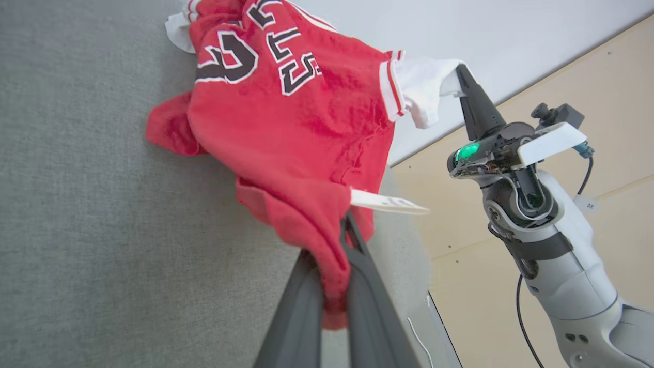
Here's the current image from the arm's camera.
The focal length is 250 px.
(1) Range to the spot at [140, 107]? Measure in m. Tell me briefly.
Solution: The spot at [140, 107] sits 0.190 m from the camera.
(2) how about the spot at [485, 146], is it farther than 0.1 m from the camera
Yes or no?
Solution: Yes.
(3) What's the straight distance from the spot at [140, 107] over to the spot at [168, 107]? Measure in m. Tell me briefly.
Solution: The straight-line distance between the spot at [140, 107] and the spot at [168, 107] is 0.019 m.
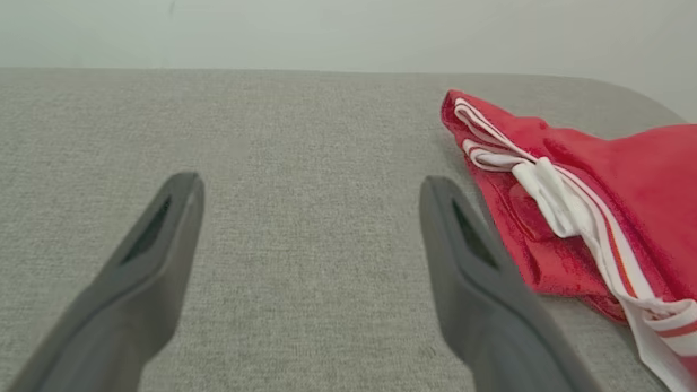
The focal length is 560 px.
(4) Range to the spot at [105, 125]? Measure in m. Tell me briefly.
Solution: The spot at [105, 125] sits 0.332 m from the camera.
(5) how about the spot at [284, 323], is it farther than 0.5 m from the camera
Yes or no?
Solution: No.
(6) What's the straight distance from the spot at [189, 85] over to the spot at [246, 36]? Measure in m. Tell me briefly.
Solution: The straight-line distance between the spot at [189, 85] and the spot at [246, 36] is 0.273 m.
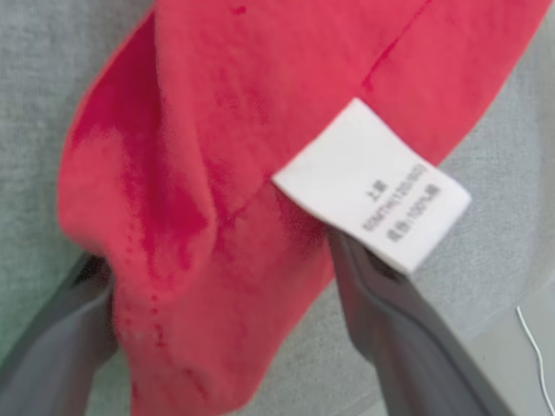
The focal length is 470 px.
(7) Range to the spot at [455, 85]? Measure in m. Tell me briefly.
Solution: The spot at [455, 85] sits 0.127 m from the camera.
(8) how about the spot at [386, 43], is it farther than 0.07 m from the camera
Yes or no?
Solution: Yes.
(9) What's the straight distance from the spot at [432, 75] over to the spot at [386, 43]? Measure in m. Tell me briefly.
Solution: The straight-line distance between the spot at [432, 75] and the spot at [386, 43] is 0.016 m.
